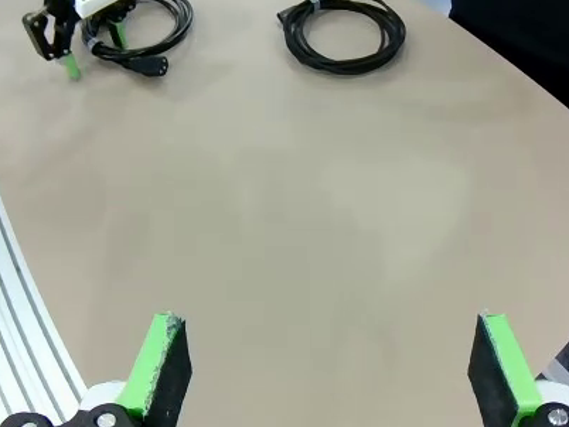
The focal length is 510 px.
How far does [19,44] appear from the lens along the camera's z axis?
0.63 meters

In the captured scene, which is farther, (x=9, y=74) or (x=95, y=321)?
(x=9, y=74)

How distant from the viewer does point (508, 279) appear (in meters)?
0.43

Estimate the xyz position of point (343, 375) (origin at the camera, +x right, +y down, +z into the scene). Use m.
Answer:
(0.046, 0.131, 0.394)

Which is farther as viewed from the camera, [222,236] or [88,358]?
[222,236]

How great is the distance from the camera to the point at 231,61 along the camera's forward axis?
1.930ft

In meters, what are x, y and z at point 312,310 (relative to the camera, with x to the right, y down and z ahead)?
(0.023, 0.082, 0.424)

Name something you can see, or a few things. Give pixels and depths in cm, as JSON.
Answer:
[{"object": "tan table", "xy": [324, 217], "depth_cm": 47.2}]

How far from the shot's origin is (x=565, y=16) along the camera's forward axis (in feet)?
1.79

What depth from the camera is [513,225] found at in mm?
464

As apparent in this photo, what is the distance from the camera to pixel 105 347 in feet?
1.34

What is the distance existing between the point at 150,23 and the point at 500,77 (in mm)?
459

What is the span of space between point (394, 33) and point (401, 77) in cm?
6.7

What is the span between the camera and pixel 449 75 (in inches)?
22.57

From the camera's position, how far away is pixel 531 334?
0.41 meters

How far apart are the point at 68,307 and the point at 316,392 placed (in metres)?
0.23

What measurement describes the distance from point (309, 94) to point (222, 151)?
0.402 ft

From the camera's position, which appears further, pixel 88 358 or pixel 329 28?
pixel 329 28
